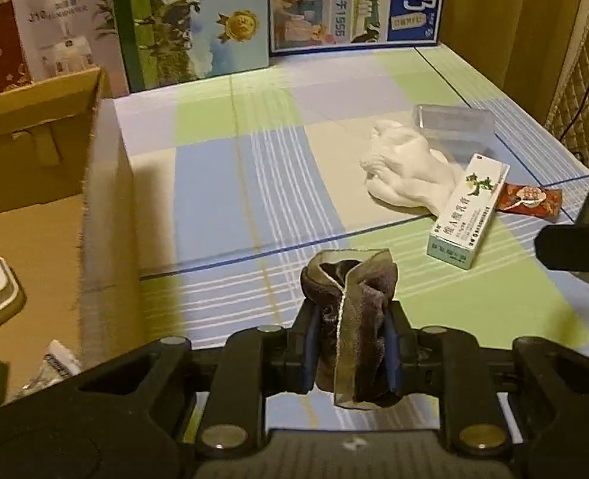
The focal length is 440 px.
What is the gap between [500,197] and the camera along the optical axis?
0.397m

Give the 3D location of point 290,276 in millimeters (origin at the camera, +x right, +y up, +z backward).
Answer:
(-4, -29, -349)

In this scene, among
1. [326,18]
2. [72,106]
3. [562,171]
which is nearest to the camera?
[72,106]

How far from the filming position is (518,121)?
1.617 ft

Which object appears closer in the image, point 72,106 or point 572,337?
point 572,337

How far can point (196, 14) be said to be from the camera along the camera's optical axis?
1.659 ft

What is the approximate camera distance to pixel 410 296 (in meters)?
0.330

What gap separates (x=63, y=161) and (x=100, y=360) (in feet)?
0.924

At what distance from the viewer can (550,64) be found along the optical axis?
0.879 meters

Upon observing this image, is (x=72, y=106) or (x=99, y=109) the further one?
(x=72, y=106)

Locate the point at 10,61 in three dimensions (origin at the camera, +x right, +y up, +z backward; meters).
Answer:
(-0.392, 0.223, -0.469)

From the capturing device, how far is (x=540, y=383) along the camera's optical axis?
0.071 meters

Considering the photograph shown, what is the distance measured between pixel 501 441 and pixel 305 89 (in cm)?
54.1

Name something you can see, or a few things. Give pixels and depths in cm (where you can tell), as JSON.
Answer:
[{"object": "checked desk", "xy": [246, 182], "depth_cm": 42.6}, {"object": "red snack wrapper", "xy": [531, 198], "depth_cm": 37.9}, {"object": "long white medicine carton", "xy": [469, 211], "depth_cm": 35.4}, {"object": "dark crumpled cloth", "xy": [349, 299], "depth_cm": 13.3}, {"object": "cardboard box", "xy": [92, 195], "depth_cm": 23.2}, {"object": "clear plastic case", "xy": [450, 123]}]

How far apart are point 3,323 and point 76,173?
0.538ft

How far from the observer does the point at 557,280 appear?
0.328m

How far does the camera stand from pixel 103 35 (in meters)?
0.484

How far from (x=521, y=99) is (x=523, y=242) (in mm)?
749
